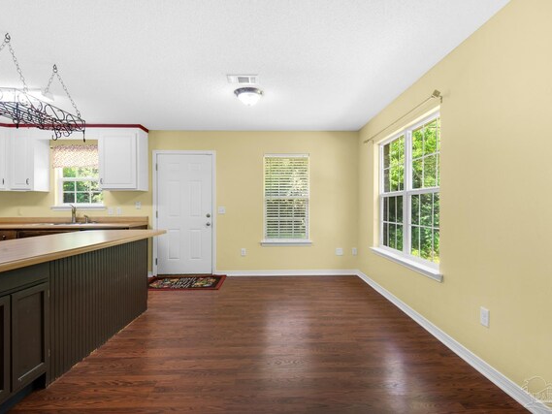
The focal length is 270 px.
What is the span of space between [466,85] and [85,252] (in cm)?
309

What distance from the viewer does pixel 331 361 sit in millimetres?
2033

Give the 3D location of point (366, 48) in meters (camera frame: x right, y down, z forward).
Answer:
(0.73, -1.27, 2.21)

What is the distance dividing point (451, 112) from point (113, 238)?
302 centimetres

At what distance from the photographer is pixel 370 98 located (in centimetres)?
322

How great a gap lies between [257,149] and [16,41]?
299 cm

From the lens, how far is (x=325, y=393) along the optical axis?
1.69m

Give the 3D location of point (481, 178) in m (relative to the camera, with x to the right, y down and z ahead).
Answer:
(1.44, -0.20, 1.94)

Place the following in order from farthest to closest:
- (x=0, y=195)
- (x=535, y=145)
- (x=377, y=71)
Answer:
(x=0, y=195) → (x=377, y=71) → (x=535, y=145)

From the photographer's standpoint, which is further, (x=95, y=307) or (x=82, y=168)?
(x=82, y=168)

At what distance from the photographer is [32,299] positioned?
156 cm

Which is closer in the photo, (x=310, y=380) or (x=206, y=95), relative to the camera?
(x=310, y=380)

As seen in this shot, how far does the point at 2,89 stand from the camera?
2414 millimetres

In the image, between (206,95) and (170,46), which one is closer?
(170,46)

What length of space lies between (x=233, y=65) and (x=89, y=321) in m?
2.41

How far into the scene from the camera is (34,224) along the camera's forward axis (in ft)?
13.7

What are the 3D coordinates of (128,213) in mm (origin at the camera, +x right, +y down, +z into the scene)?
(-2415, 112, 4446)

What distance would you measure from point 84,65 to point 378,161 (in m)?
3.58

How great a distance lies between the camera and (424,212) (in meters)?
2.81

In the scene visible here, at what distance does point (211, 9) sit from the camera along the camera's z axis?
178 cm

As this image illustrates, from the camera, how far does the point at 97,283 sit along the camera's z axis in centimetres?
214

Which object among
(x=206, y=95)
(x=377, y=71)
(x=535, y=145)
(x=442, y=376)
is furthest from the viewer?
(x=206, y=95)

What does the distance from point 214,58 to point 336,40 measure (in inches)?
40.1
